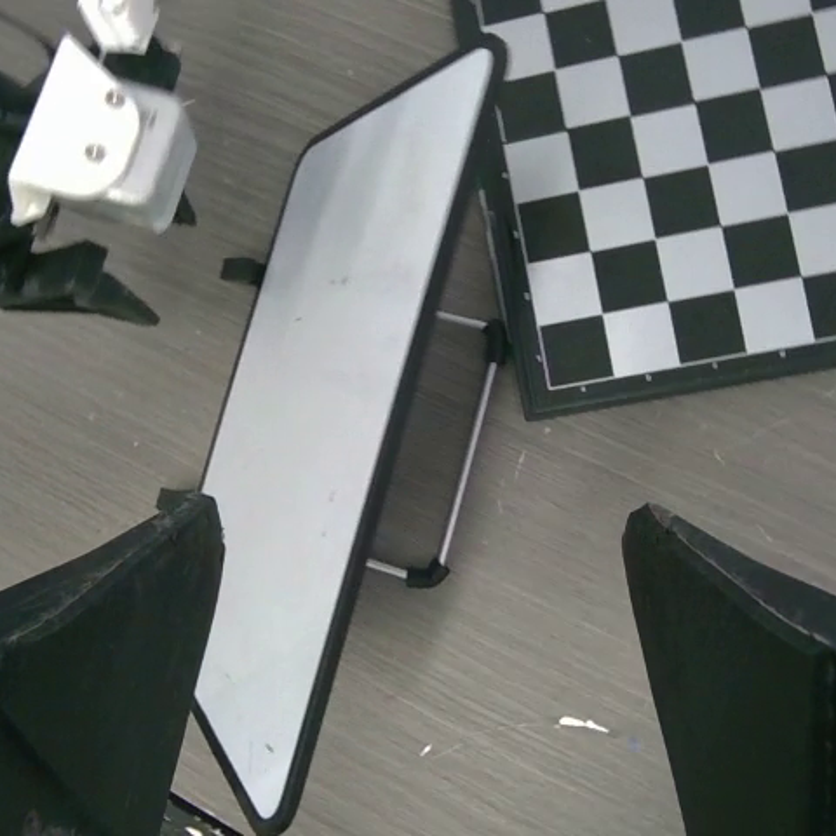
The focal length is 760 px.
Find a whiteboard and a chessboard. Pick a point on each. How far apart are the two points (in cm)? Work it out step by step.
Whiteboard: at (382, 178), depth ~ 31.4 cm
Chessboard: at (796, 183), depth ~ 40.5 cm
Difference across the image ~ 22.0 cm
Depth difference = 40.5 - 31.4 = 9.1 cm
Total distance = sqrt(difference across the image**2 + depth difference**2) = sqrt(22.0**2 + 9.1**2) = 23.8 cm
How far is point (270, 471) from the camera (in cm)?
33.3
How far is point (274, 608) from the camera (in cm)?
29.4
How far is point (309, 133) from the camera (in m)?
0.463
